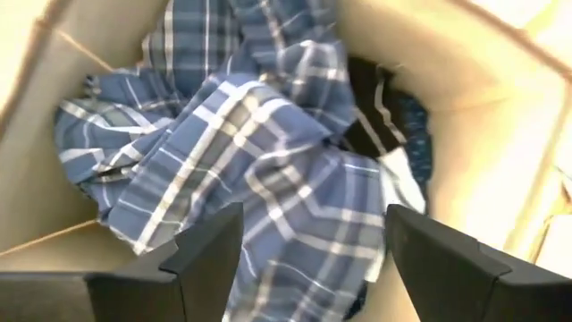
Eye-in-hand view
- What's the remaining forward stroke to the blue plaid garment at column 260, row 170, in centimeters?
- 4.4 cm more.
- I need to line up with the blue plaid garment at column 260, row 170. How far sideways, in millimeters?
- Approximately 25 mm to the left.
